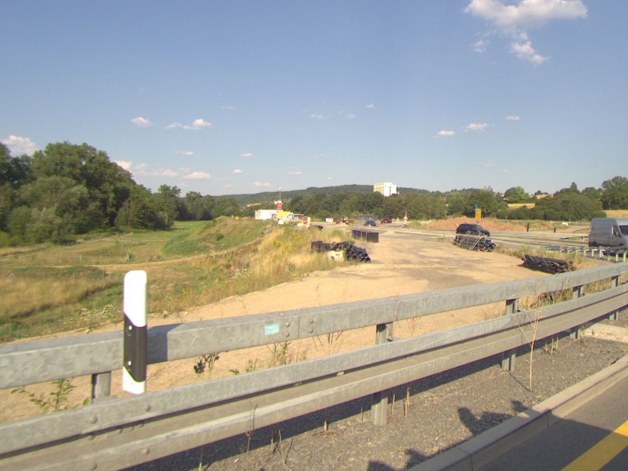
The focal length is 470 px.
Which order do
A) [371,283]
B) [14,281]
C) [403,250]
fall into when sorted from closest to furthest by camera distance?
1. [371,283]
2. [403,250]
3. [14,281]

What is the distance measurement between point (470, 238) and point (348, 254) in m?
17.1

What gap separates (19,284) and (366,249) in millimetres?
41126

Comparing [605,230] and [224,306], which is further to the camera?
[605,230]

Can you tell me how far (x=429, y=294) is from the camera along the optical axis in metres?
15.0

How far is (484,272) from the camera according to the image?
24.8 meters

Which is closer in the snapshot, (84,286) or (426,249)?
(426,249)

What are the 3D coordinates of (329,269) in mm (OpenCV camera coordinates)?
(872, 1770, 25368)

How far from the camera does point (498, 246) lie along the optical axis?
42.2 meters

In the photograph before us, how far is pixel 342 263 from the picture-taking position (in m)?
31.8

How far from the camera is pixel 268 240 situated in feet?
263

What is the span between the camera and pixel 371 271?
24.6m

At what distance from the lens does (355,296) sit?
14.4 metres

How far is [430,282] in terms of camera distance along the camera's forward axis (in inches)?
733

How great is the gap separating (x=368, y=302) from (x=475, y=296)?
3.70 m

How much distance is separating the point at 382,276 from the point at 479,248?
2342 cm

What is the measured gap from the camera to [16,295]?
50.4 m

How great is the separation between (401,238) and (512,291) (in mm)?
37463

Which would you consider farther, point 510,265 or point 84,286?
point 84,286

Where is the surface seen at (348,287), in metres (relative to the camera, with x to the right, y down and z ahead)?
(1.27, 1.79, 16.96)

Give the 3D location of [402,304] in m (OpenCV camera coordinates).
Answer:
(2.47, 1.84, 12.89)

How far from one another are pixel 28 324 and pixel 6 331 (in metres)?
7.98

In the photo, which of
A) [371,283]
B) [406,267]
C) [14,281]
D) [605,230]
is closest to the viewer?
[371,283]
